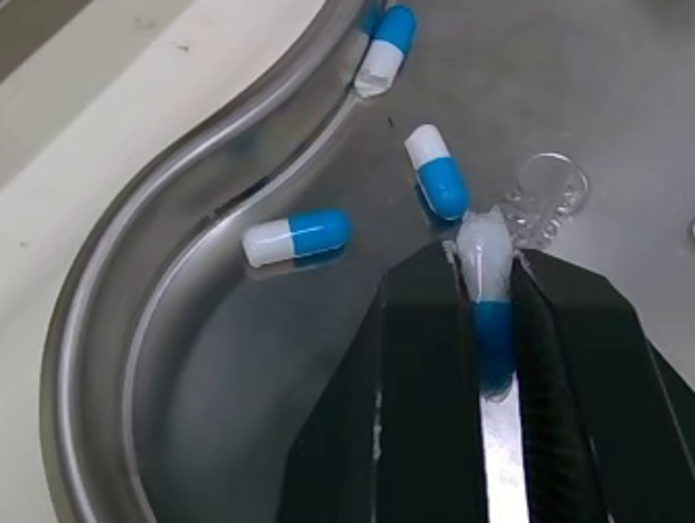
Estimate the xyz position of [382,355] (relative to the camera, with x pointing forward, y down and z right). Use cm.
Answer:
(7.4, 0.8, 0.3)

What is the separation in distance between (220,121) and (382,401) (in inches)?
3.17

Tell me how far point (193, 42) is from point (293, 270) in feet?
0.184

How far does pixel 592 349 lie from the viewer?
0.241ft

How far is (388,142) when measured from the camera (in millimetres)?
159

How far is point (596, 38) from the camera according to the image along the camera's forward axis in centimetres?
17.8

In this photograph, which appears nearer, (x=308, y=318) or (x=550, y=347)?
(x=550, y=347)

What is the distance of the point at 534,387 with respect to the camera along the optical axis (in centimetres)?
8.4

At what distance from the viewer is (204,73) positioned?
0.168m

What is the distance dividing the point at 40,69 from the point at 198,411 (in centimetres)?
7.7

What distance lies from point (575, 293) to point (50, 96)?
12.0cm

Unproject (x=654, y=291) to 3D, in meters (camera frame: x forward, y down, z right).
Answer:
(0.159, 0.006, 0.062)

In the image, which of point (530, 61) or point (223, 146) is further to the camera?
point (530, 61)

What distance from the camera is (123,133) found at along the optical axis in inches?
6.37

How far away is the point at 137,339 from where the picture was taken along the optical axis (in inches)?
5.48

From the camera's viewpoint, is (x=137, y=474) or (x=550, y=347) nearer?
(x=550, y=347)

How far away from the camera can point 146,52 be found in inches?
6.61

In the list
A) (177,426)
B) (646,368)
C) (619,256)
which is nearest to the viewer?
(646,368)

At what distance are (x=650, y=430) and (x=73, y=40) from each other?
0.468 ft

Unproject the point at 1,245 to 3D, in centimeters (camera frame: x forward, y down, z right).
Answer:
(15.2, -0.3, -6.3)

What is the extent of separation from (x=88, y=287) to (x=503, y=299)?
0.210ft

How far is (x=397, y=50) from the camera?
163 mm

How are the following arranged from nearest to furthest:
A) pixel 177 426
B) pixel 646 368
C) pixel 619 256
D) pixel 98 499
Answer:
pixel 646 368 < pixel 98 499 < pixel 177 426 < pixel 619 256
